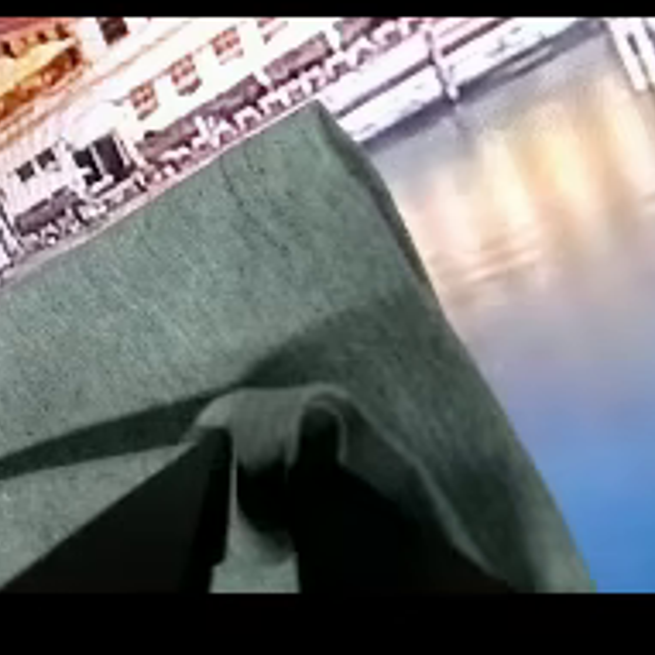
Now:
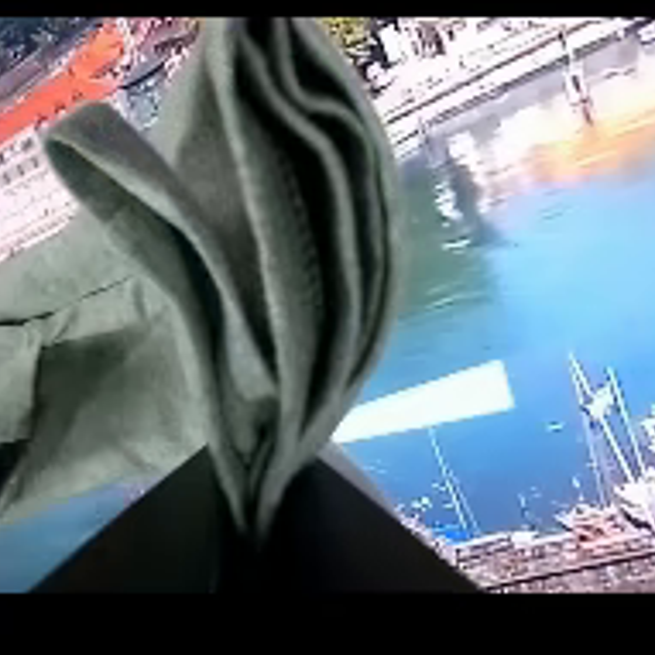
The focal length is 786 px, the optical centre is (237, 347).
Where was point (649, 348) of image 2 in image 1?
out of view
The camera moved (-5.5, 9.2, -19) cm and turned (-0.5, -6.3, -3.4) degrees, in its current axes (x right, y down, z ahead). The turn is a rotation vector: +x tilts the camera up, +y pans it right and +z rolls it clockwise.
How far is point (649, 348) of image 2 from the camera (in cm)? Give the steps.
In image 1: out of view, so can't triangulate
Depth: about 35.9 cm
